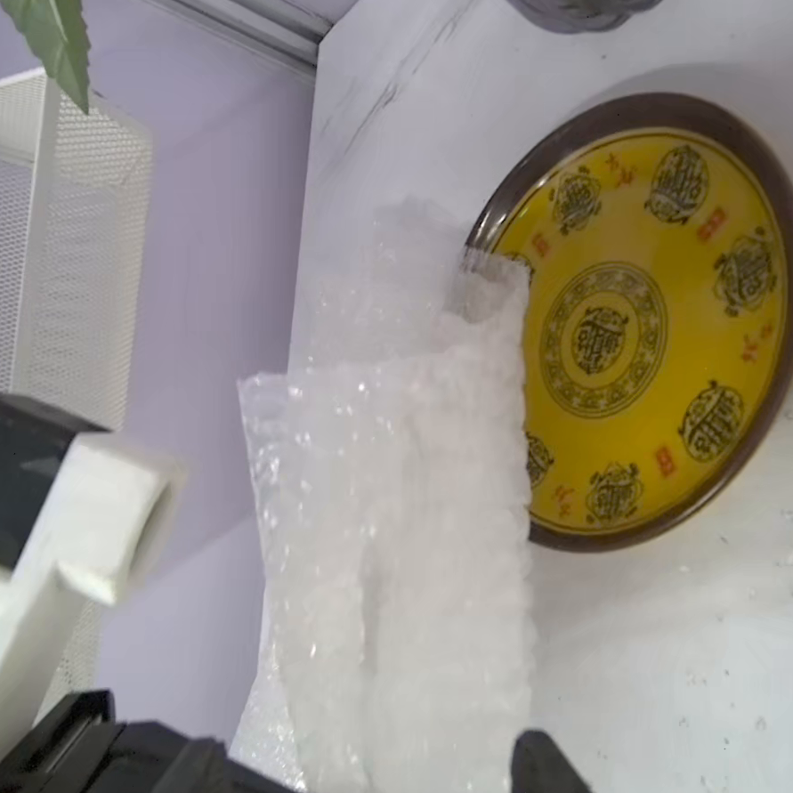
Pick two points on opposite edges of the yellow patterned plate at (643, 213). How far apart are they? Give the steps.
Physical size ≈ 15.8 cm
Opposite edges: (608, 102), (695, 510)
Size in pixels = √((695 − 608)² + (510 − 102)²) = 417 px
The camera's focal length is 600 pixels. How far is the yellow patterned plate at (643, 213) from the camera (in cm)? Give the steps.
Depth = focal length × physical size / size in pixels = 600 × 15.8 / 417 = 22.7 cm
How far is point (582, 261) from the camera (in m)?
0.256
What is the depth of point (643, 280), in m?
0.231
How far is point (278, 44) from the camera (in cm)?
54.0
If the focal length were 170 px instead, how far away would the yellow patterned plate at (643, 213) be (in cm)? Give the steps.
Depth = focal length × physical size / size in pixels = 170 × 15.8 / 417 = 6.4 cm
